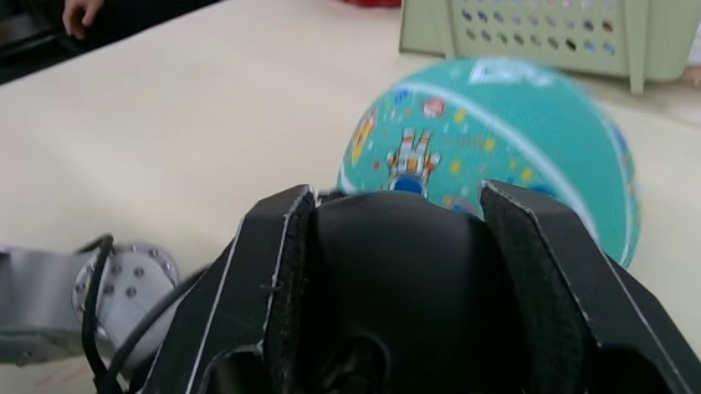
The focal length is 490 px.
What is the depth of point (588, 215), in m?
0.223
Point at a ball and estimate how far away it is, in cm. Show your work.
Location: (466, 122)
Endpoints: (368, 109), (634, 179)
Apparent size = sqrt((634 - 368)^2 + (179 - 109)^2) = 275 px
True size ≈ 14.6 cm
Distance from the camera = focal length * true size / apparent size = 490 * 14.6 / 275 = 26.0 cm
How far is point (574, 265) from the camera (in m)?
0.063
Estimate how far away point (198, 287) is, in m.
0.064
